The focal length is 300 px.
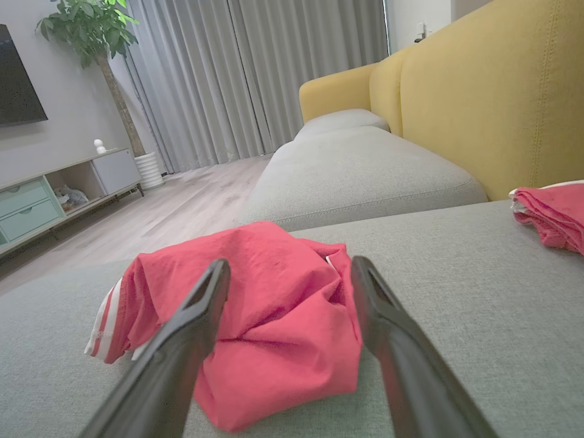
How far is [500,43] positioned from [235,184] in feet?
7.25

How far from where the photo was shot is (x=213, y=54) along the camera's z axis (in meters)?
3.48

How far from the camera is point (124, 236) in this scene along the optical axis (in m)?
1.93

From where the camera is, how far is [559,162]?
1.670ft

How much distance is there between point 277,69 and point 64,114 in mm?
2153

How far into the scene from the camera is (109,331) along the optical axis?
0.23m

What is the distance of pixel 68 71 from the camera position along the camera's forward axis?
2798mm

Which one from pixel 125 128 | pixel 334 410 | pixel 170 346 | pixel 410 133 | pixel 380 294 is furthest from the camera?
pixel 125 128

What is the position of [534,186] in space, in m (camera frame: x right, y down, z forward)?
(0.438, -0.059, 0.545)

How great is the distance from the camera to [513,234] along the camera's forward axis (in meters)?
0.33

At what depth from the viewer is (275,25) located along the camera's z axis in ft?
10.86

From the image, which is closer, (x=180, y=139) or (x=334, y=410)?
(x=334, y=410)

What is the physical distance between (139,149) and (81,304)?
3324mm

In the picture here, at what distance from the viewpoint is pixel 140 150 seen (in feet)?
10.77

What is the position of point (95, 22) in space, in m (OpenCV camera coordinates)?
(-1.760, -1.762, 2.720)

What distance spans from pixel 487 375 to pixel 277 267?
0.16 meters

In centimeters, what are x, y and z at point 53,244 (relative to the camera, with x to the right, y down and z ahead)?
(-176.4, 18.8, 213.9)

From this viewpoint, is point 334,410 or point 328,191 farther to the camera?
point 328,191

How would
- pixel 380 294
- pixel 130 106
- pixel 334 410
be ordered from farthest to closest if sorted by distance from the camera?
1. pixel 130 106
2. pixel 334 410
3. pixel 380 294

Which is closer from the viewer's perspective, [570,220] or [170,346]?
[170,346]

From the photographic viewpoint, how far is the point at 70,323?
0.34 m

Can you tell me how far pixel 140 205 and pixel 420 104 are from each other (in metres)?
2.43

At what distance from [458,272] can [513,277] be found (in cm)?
4.2
